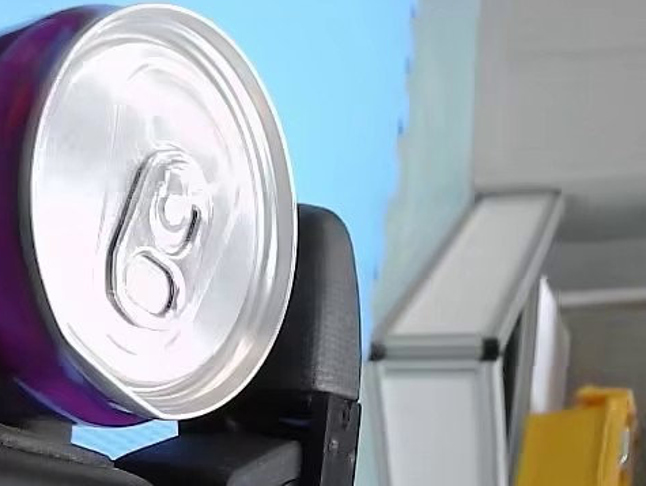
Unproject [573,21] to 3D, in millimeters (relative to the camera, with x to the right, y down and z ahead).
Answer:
(551, -479, 2057)

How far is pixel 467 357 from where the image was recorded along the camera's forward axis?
56.10 inches

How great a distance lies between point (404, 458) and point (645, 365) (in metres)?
0.601

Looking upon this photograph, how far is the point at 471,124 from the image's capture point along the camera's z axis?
2025 mm

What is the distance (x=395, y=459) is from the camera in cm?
149.4

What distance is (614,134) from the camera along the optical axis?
1.903 m

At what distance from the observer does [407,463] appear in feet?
4.891

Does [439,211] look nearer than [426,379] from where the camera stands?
No

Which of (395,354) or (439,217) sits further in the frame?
(439,217)

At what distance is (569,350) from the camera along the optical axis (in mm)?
1893

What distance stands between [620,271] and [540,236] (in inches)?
14.86

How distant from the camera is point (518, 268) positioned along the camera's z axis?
5.374 feet

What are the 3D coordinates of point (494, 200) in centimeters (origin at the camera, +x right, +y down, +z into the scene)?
(33.9, -8.2, 195.5)

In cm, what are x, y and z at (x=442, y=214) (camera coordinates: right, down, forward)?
(22.2, -5.2, 185.3)

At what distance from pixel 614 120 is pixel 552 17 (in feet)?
1.026

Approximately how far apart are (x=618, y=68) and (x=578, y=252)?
0.407 metres

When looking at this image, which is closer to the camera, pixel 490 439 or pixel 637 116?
pixel 490 439

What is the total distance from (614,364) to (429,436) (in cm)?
55.3

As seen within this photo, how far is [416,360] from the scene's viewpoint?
1.445m

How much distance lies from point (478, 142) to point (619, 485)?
0.825 m

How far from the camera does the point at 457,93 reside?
197.0 cm
